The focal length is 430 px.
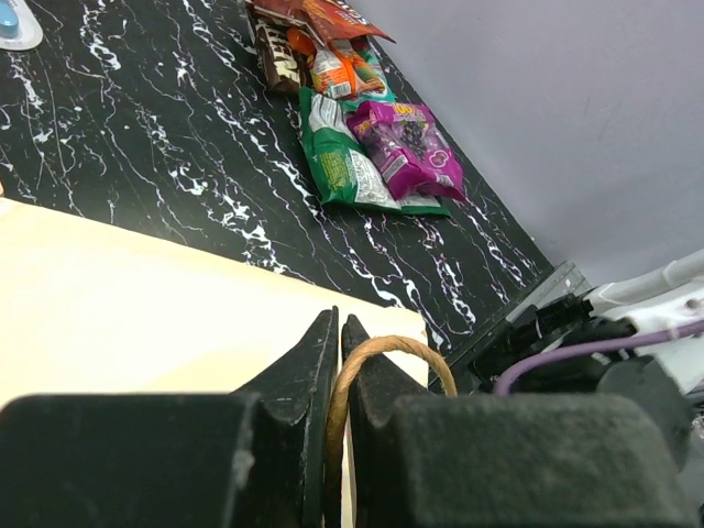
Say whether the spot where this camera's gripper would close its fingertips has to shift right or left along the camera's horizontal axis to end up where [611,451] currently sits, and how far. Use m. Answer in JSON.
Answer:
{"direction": "right", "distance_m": 0.021}

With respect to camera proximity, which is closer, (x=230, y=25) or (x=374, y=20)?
(x=230, y=25)

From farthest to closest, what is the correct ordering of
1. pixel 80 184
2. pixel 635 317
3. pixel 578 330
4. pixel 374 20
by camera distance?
pixel 374 20 > pixel 80 184 > pixel 578 330 > pixel 635 317

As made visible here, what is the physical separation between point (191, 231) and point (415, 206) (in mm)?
326

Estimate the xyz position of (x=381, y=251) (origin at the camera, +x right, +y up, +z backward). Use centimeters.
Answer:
(4.9, 2.1, -57.4)

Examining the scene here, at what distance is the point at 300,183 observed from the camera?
0.560 m

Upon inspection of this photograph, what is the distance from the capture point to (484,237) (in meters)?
0.711

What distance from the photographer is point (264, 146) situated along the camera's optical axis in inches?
22.04

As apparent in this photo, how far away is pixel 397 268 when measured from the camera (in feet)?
1.879

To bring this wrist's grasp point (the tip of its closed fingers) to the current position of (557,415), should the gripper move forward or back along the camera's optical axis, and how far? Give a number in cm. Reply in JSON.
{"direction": "back", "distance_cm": 11.7}

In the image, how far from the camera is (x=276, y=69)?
59.0 centimetres

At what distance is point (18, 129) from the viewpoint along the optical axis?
409 millimetres

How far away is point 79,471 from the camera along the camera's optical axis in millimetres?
30

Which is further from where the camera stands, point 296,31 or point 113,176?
point 296,31

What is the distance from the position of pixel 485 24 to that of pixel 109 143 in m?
0.652

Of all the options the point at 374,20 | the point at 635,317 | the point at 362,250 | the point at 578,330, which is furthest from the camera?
the point at 374,20

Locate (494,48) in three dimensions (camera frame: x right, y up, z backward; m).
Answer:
(0.266, 0.385, -0.754)

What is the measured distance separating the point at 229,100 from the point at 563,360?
500mm

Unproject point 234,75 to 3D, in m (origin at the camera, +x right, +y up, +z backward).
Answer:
(-0.153, 0.268, -0.600)

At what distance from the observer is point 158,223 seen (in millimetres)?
434

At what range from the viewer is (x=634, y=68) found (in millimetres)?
627

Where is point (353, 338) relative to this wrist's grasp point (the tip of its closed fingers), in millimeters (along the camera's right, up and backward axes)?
(4, 0, 33)

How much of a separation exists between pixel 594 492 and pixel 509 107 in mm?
846

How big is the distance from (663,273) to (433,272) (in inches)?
10.39

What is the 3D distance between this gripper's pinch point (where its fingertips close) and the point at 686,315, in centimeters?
26.8

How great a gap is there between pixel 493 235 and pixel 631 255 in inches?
9.48

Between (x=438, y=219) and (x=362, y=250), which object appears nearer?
(x=362, y=250)
